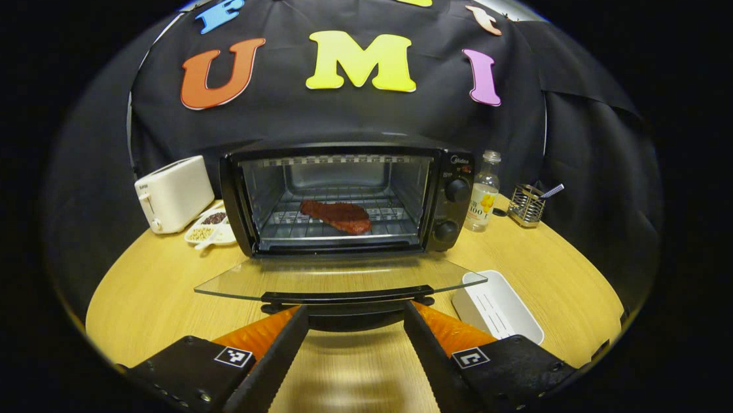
Comparing how far the surface at (391, 152) and the black electric oven located at (336, 196) are from the camera, the farther is the black electric oven located at (336, 196).
Comparing how far the surface at (455, 192) and the surface at (326, 316) are from the camera, the farther is the surface at (455, 192).
Comparing how far the surface at (385, 149) and the surface at (506, 122) are from the camera, the farther is the surface at (506, 122).
Comparing how far the empty white tray located at (497, 305) and the surface at (398, 340) are from the camera, the farther is the empty white tray located at (497, 305).
